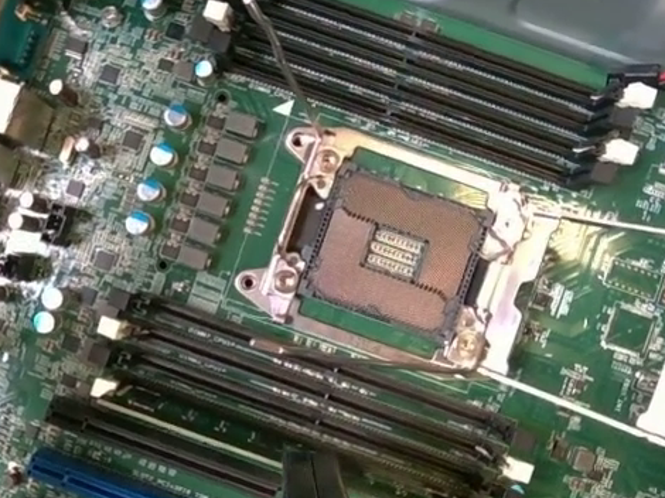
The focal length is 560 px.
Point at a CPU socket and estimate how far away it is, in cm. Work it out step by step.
Location: (435, 266)
Opposite edges: (286, 217), (515, 295)
Apparent size = √((515 − 286)² + (295 − 217)²) = 242 px
True size ≈ 8.6 cm
Distance = focal length × true size ÷ apparent size = 560 × 8.6 ÷ 242 = 19.9 cm
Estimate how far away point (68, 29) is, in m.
0.21
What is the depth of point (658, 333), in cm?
20.5
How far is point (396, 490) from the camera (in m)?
0.20
